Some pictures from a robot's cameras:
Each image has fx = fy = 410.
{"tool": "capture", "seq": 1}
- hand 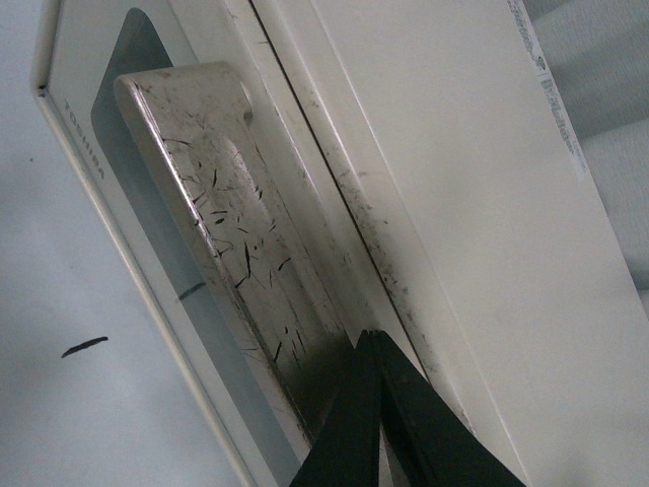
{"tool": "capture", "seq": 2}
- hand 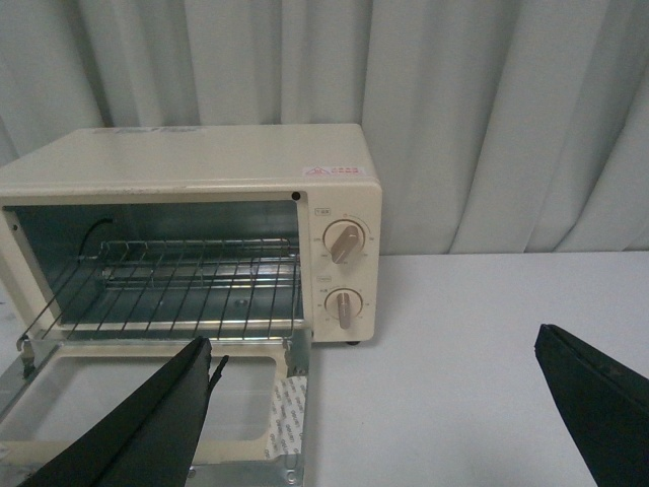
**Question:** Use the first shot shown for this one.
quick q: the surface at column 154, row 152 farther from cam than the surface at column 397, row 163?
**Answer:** no

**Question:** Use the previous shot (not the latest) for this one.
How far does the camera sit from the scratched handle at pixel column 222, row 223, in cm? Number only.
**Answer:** 8.2

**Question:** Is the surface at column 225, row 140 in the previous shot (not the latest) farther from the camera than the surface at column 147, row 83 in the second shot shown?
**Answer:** no

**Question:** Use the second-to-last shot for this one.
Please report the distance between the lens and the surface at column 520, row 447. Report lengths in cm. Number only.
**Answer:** 10.9

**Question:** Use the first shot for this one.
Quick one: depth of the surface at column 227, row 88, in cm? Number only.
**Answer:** 8.9

